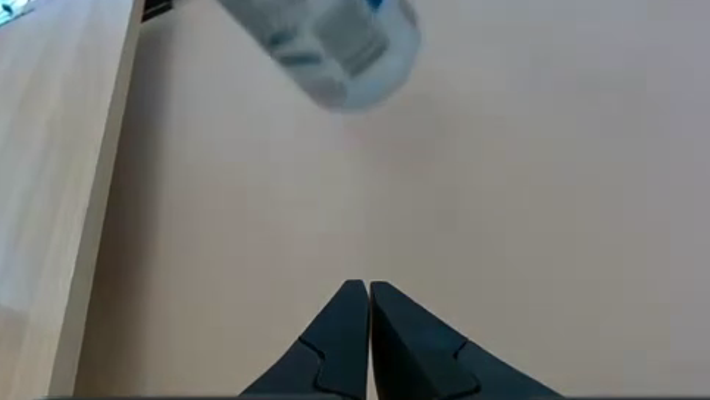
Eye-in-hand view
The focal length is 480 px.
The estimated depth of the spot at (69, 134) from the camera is 27 cm.
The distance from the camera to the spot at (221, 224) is 26 cm.
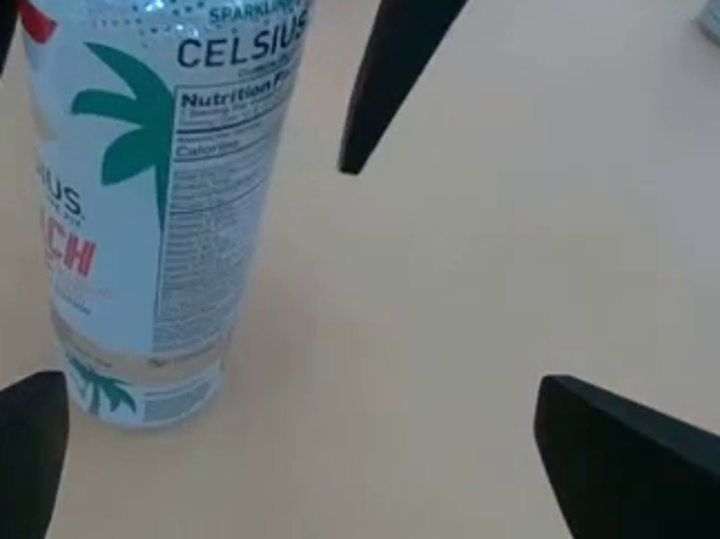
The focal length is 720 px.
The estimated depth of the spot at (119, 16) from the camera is 12 cm.
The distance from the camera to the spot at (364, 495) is 23 cm.
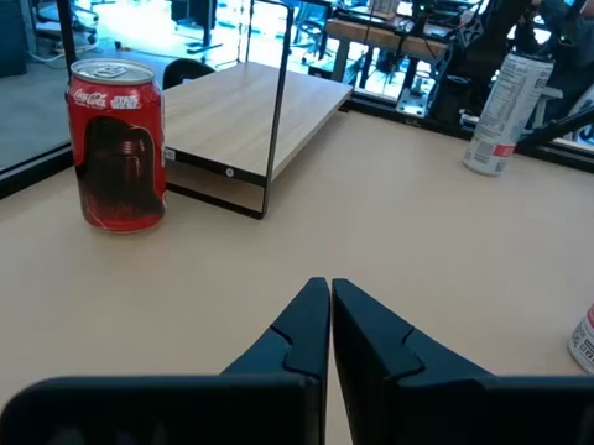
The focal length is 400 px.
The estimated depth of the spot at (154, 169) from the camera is 30 cm.
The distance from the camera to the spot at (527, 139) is 66 cm.
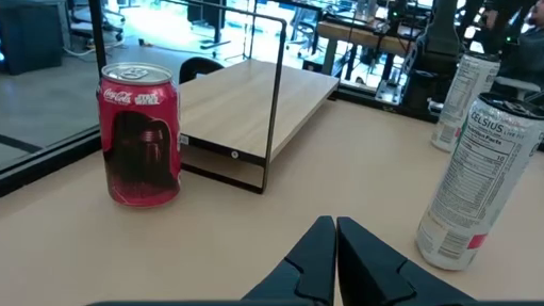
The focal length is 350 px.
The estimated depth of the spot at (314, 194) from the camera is 40 cm.
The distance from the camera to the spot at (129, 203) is 32 cm.
